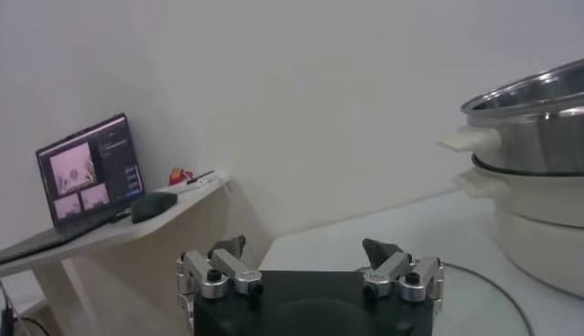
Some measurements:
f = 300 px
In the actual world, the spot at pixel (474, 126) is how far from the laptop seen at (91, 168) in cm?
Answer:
Roughly 93.3 cm.
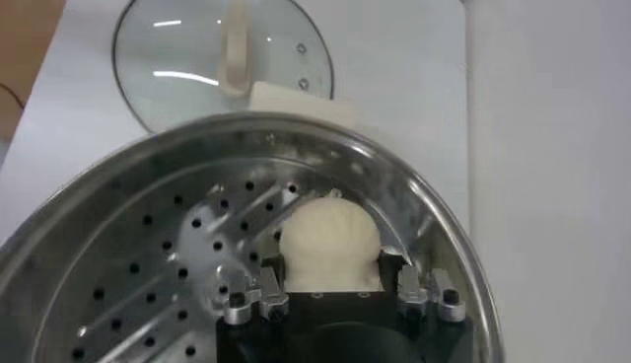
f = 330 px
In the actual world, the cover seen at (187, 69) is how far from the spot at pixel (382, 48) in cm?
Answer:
Roughly 30.1 cm.
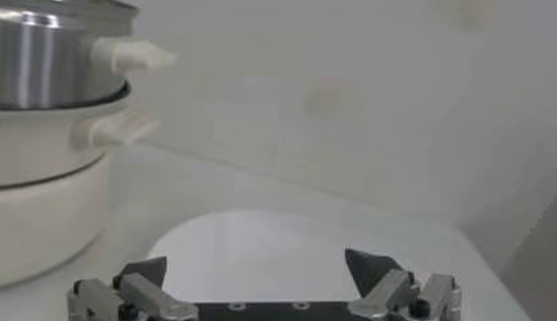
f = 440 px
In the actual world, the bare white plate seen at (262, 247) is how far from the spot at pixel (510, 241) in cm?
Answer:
Roughly 46.5 cm.
